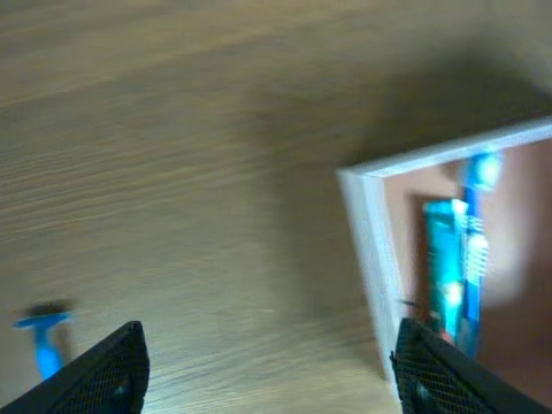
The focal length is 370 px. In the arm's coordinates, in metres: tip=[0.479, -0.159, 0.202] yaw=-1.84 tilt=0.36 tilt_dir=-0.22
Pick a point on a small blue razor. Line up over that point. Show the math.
Small blue razor: at (46, 338)
Spot straight below the gripper: (278, 225)
Error right in the picture: about -0.195 m
Error up in the picture: about -0.098 m
Picture right, in the arm's axes = (cos(yaw), sin(yaw)) = (cos(-1.84), sin(-1.84)) = (-0.266, -0.964)
Picture up, in the arm's axes = (-sin(yaw), cos(yaw)) = (0.964, -0.266)
Move = error right * picture right + error up * picture up = -0.195 * (-0.266, -0.964) + (-0.098) * (0.964, -0.266) = (-0.043, 0.214) m
New position = tip + move = (0.479, -0.159) + (-0.043, 0.214) = (0.436, 0.055) m
Length of the move = sqrt((-0.043)^2 + 0.214^2) = 0.218 m
Lined up to begin with (within 0.02 m)? 0.218 >= 0.02, so no
